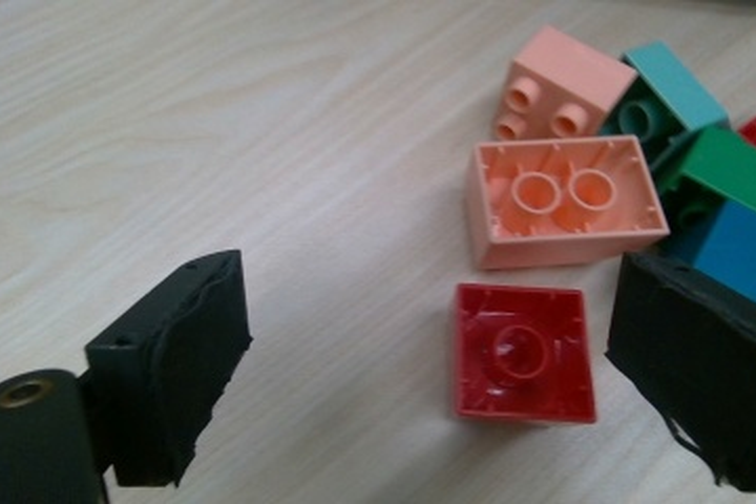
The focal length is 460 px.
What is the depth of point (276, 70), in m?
0.174
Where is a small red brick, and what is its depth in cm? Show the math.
Location: (526, 349)
Endpoints: (455, 350), (589, 356)
Size in pixels = √((589 - 455)² + (356 - 350)²) = 134 px
True size ≈ 3.3 cm
Distance = focal length · true size / size in pixels = 460 · 3.3 / 134 = 11.3 cm
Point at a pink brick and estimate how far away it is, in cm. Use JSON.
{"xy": [568, 200], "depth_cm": 12.8}
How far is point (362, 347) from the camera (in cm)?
13.2
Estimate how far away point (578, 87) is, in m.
0.129
